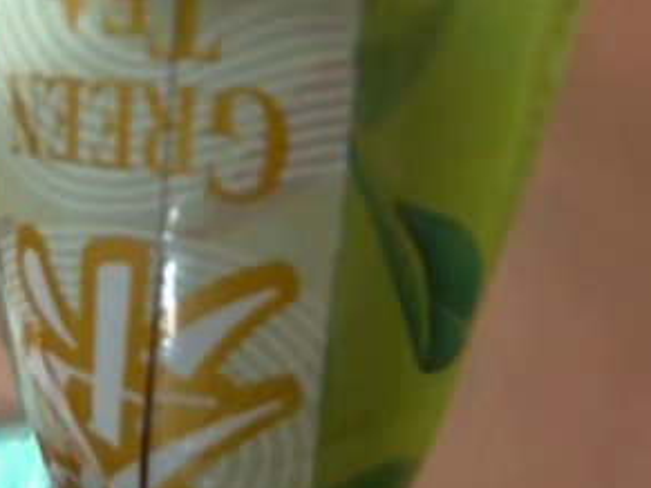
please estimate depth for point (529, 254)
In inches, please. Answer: 15.7 in.
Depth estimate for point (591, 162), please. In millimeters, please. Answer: 412 mm.
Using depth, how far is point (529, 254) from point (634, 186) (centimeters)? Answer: 7.2 cm.
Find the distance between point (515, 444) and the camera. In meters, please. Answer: 0.386 m.
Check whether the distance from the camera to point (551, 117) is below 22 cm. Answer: No.
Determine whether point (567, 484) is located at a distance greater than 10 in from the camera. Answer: Yes.
